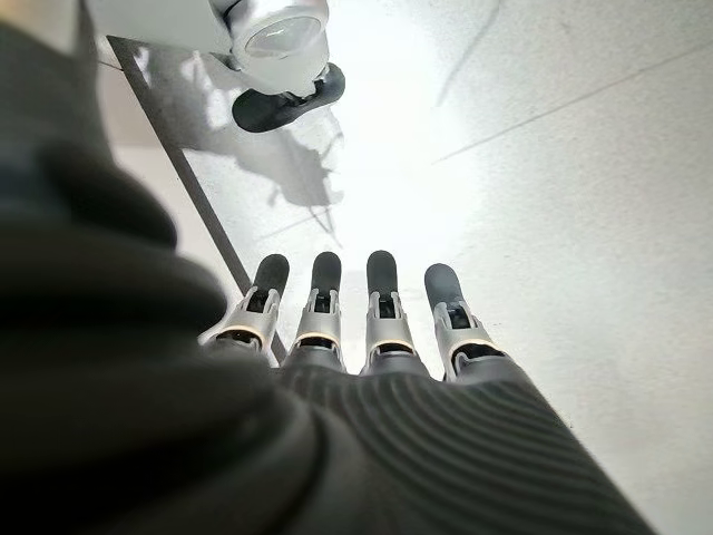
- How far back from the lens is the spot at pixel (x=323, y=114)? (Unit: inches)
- I'd say 20.8 inches.
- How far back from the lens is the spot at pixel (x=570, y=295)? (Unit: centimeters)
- Roughly 54.7 centimeters from the viewpoint.
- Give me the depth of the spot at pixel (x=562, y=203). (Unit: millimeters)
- It's 525 millimeters away.
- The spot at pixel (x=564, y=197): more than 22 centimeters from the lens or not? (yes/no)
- yes
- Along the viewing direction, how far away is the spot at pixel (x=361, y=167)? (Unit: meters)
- Somewhere near 0.537 meters.
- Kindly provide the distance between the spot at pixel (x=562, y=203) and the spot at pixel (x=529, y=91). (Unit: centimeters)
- My estimate is 18.0 centimeters.
